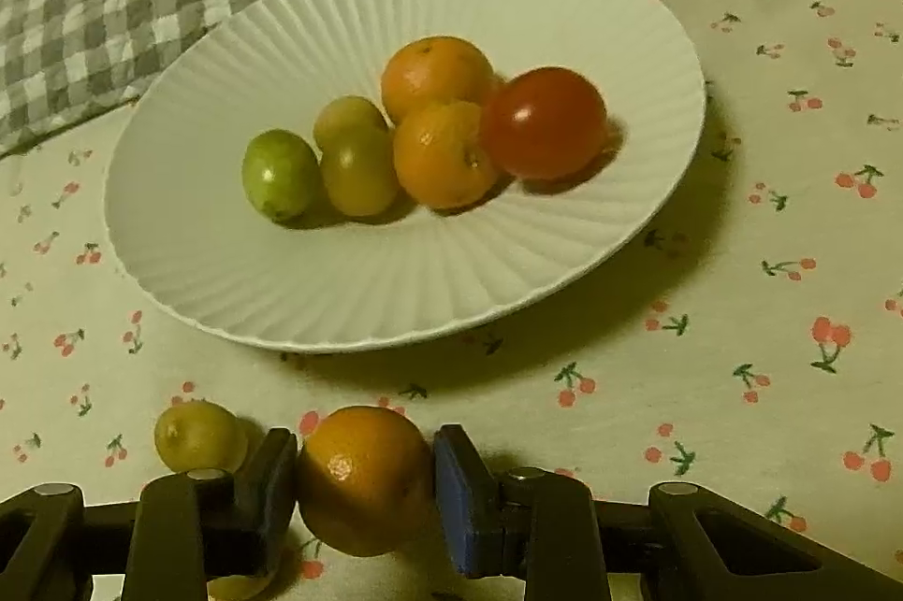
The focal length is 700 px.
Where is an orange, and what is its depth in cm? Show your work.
Location: (365, 479)
Opposite edges: (362, 405), (368, 557)
Apparent size = √((368 − 362)² + (557 − 405)²) = 152 px
Physical size ≈ 2.9 cm
Distance = focal length × physical size ÷ apparent size = 700 × 2.9 ÷ 152 = 13.4 cm
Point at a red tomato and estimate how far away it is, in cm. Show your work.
Location: (543, 123)
Opposite edges: (517, 76), (573, 178)
Apparent size = √((573 − 517)² + (178 − 76)²) = 116 px
Physical size ≈ 3.4 cm
Distance = focal length × physical size ÷ apparent size = 700 × 3.4 ÷ 116 = 20.5 cm
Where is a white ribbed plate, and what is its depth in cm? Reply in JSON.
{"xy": [368, 285], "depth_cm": 19.9}
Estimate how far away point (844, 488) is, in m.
0.134
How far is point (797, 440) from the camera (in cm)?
14.7
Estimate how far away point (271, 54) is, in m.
0.283
